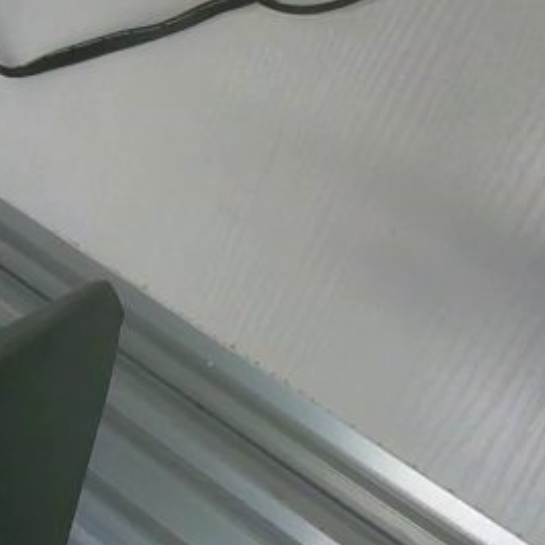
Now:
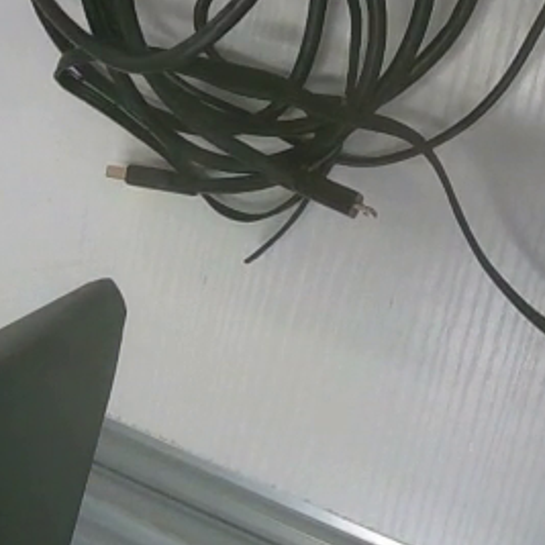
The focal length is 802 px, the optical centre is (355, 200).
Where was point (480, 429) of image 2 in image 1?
out of view
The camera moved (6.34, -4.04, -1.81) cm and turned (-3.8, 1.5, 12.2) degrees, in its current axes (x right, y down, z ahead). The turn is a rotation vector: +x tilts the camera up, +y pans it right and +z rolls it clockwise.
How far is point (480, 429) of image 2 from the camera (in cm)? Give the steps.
Match in image 1: out of view, so can't triangulate
Depth by eye ≈ 27.8 cm
